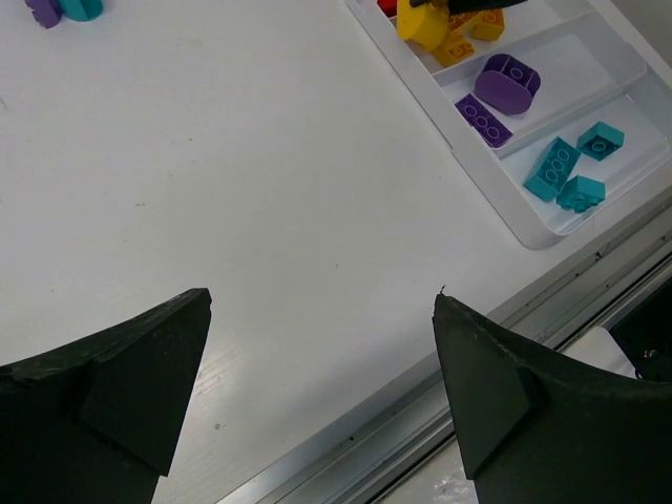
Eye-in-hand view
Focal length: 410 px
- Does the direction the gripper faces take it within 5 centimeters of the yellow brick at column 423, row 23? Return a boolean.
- false
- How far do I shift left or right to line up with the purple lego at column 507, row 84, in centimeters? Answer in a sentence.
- The lateral offset of the purple lego at column 507, row 84 from the gripper fingertips is 18.0 centimeters to the right.
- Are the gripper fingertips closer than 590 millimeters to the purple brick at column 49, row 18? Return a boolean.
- true
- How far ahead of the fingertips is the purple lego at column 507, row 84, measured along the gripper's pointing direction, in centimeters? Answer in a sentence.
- Ignoring sideways offset, the purple lego at column 507, row 84 is ahead of the fingertips along the approach axis by 32.3 centimeters.
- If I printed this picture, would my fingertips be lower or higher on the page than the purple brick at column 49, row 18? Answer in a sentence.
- In the picture, the fingertips appear lower than the purple brick at column 49, row 18.
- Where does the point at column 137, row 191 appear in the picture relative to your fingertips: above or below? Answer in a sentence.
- The point at column 137, row 191 appears above the fingertips in the picture.
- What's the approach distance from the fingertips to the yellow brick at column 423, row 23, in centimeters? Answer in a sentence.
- Along the tool axis, the yellow brick at column 423, row 23 sits beyond the tool tip by 32.8 centimeters.
